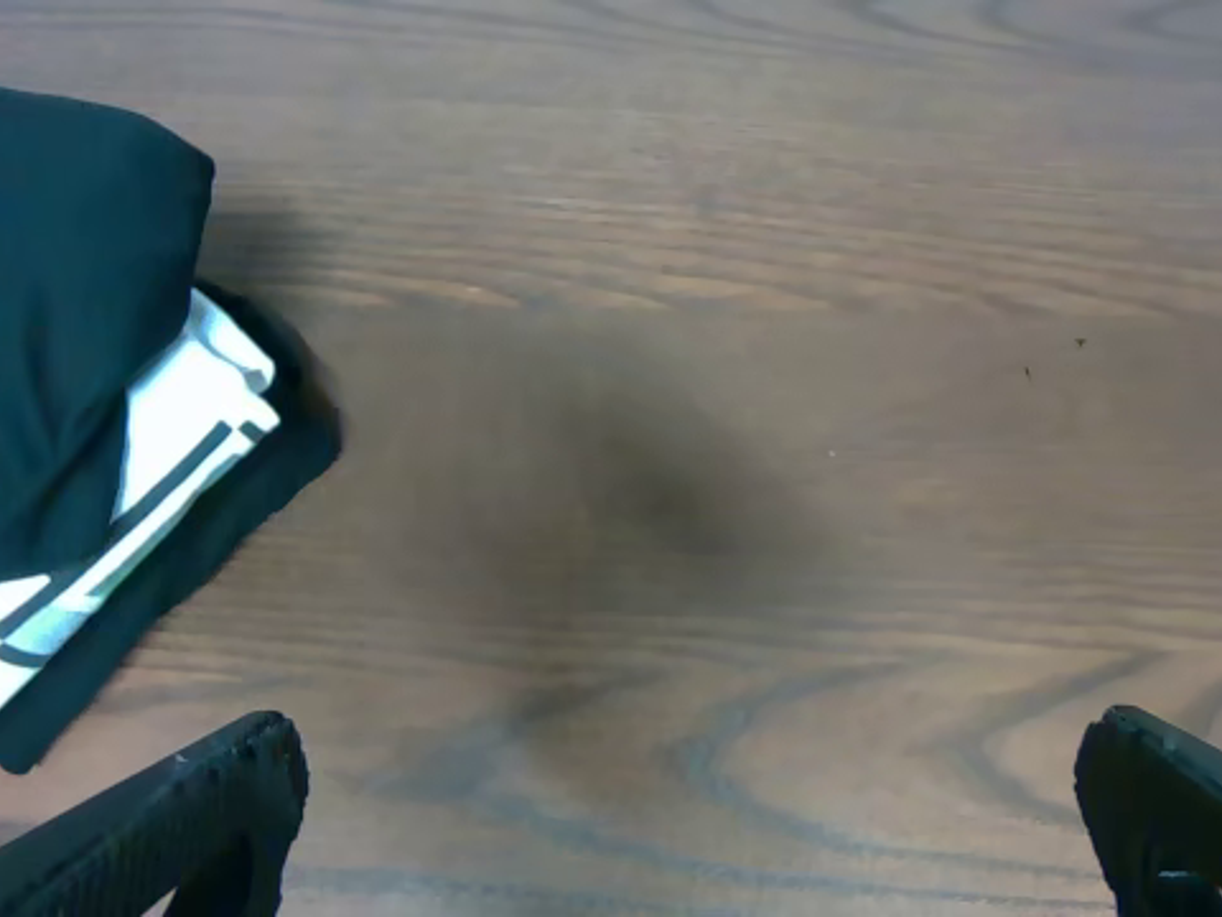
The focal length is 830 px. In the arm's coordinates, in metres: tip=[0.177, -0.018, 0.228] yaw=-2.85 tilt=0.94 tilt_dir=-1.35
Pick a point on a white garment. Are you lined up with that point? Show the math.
White garment: at (3, 625)
Spot straight below the gripper: (629, 842)
Offset right in the image ≈ -0.206 m
Offset up in the image ≈ 0.058 m
Image right, in the arm's axes = (cos(yaw), sin(yaw)) = (cos(-2.85), sin(-2.85)) = (-0.958, -0.287)
Image up, in the arm's axes = (-sin(yaw), cos(yaw)) = (0.287, -0.958)
Move = offset right × image right + offset up × image up = -0.206 × (-0.958, -0.287) + 0.058 × (0.287, -0.958) = (0.214, 0.004) m
New position = tip + move = (0.177, -0.018) + (0.214, 0.004) = (0.391, -0.014) m
Distance to move = √(0.214² + 0.004²) = 0.214 m
Lined up (within 0.02 m)? 0.214 ≥ 0.02, so no
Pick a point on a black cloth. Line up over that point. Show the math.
Black cloth: at (42, 192)
Spot straight below the gripper: (629, 842)
Offset right in the image ≈ -0.201 m
Offset up in the image ≈ 0.180 m
Image right, in the arm's axes = (cos(yaw), sin(yaw)) = (cos(-2.85), sin(-2.85)) = (-0.958, -0.287)
Image up, in the arm's axes = (-sin(yaw), cos(yaw)) = (0.287, -0.958)
Move = offset right × image right + offset up × image up = -0.201 × (-0.958, -0.287) + 0.180 × (0.287, -0.958) = (0.244, -0.115) m
New position = tip + move = (0.177, -0.018) + (0.244, -0.115) = (0.421, -0.133) m
Distance to move = √(0.244² + (-0.115)²) = 0.270 m
Lined up before moving (within 0.02 m)? 0.270 ≥ 0.02, so no
